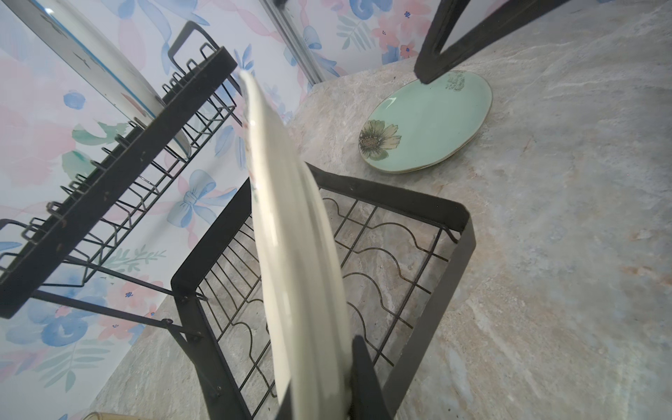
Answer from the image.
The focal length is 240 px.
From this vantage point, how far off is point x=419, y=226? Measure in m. 0.296 m
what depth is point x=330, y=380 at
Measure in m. 0.066 m
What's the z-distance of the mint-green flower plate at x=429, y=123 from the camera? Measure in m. 0.376 m
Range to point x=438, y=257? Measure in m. 0.263 m
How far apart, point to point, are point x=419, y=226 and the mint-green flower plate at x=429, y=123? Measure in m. 0.176 m
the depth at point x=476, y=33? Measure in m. 0.122 m
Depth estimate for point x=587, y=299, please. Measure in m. 0.186 m
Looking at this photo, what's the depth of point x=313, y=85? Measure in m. 0.736 m
